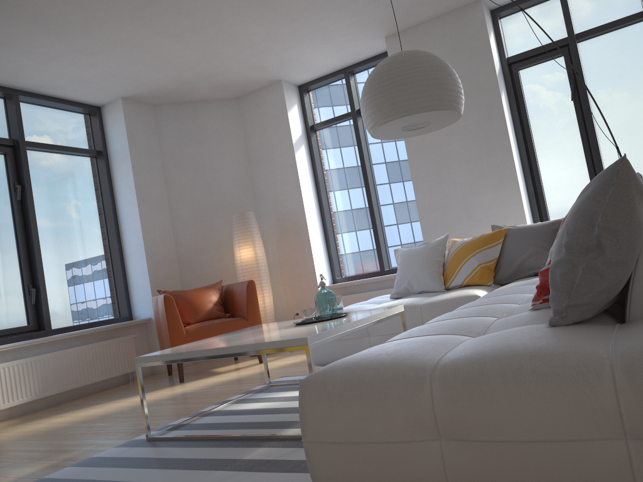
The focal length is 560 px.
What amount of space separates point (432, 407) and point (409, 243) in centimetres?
481

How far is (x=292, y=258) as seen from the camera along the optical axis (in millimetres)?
6351

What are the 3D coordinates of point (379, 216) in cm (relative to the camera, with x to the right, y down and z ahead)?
(66, -27, 629)

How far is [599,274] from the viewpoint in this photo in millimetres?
1499

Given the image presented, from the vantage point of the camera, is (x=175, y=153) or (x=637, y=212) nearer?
(x=637, y=212)

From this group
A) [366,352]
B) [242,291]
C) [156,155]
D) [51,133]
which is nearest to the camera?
[366,352]

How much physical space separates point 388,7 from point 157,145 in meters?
2.99

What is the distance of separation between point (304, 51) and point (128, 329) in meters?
3.38

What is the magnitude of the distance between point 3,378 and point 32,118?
2.62 meters

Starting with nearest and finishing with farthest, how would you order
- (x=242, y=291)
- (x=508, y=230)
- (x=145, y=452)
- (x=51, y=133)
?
1. (x=145, y=452)
2. (x=508, y=230)
3. (x=242, y=291)
4. (x=51, y=133)

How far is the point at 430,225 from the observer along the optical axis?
552 cm

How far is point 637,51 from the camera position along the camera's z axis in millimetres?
4985

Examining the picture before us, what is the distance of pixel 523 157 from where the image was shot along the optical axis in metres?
5.38

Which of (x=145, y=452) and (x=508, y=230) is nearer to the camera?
(x=145, y=452)

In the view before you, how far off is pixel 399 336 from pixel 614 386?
0.92 m

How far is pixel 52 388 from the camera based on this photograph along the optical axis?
189 inches

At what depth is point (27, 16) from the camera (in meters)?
4.17

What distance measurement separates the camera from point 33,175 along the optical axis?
550cm

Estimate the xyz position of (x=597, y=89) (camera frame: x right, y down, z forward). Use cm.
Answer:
(255, -140, 515)

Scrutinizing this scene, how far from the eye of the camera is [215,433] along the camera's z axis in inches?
110

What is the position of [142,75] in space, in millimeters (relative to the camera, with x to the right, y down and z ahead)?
(-1790, -1658, 5580)

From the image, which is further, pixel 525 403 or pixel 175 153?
pixel 175 153

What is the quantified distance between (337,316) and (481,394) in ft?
5.95
